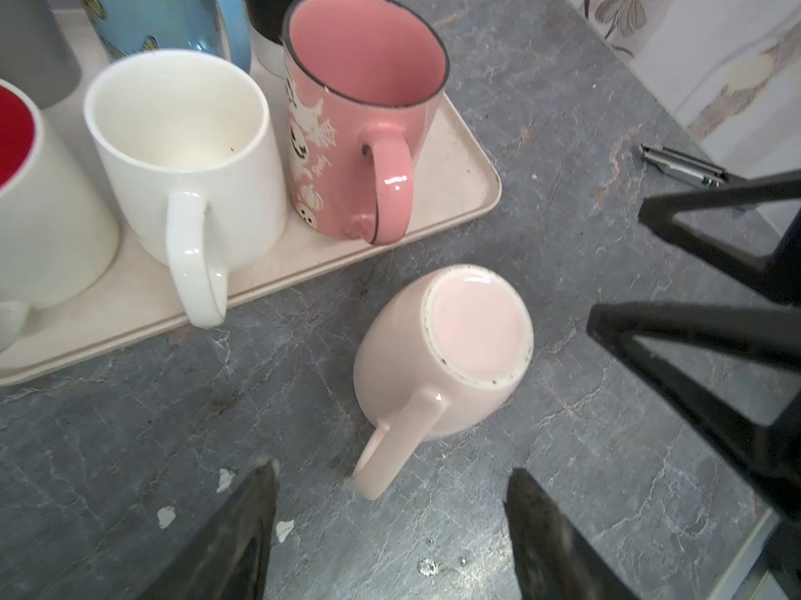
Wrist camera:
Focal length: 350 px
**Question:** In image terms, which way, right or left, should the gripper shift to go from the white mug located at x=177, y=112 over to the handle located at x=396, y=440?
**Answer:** right

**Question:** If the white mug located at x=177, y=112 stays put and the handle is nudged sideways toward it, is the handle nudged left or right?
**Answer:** left

